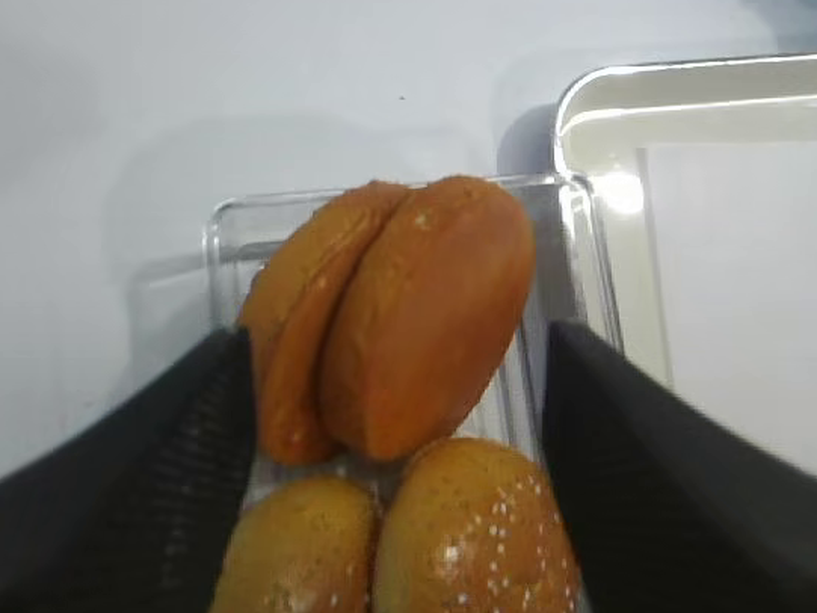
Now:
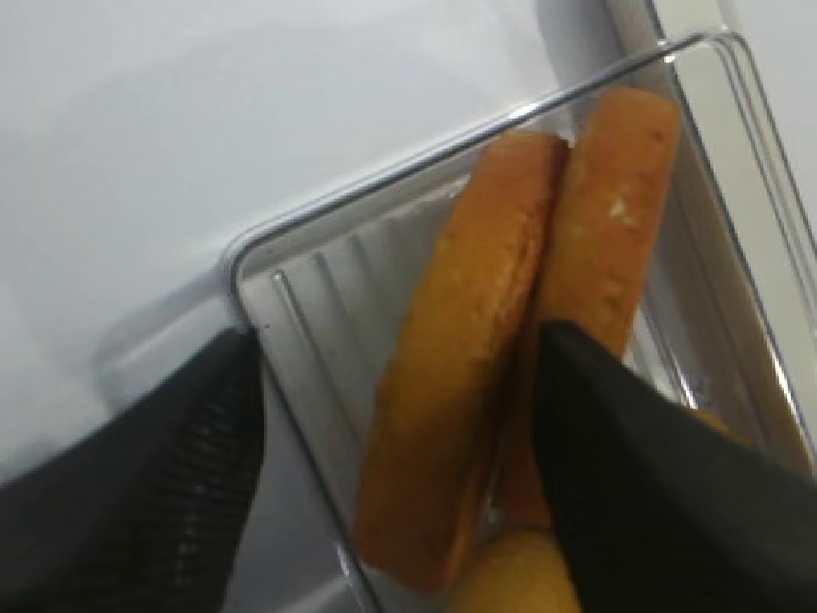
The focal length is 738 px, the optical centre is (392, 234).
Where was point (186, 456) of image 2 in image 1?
on the gripper
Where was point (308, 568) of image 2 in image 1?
hidden
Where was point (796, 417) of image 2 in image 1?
hidden
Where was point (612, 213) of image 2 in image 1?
[415, 221]
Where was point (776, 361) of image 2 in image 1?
hidden
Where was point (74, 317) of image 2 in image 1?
[128, 249]
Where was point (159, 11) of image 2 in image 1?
[247, 90]
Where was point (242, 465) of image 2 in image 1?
on the gripper
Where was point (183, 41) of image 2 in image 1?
[254, 110]
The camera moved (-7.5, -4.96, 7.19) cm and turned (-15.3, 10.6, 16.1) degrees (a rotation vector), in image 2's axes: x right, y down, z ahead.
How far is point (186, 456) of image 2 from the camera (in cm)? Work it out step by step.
Same point in image 1: it moves with the camera, so can't triangulate
Depth by eye: about 8.3 cm
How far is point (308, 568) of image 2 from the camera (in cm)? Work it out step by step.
Same point in image 1: hidden, so can't triangulate
Depth by eye: about 19.3 cm
